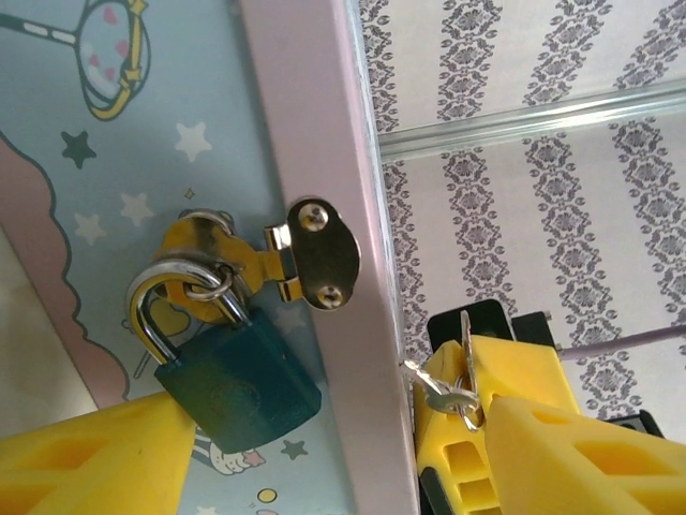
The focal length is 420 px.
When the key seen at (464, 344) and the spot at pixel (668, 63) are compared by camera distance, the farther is the spot at pixel (668, 63).
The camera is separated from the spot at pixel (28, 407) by 3.4 in.
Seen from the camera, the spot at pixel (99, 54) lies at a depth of 2.8 in.
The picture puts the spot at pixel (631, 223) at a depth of 25.0 in.
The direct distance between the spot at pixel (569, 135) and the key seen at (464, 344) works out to 27.6 in.
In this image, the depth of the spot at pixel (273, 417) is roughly 3.5 in.
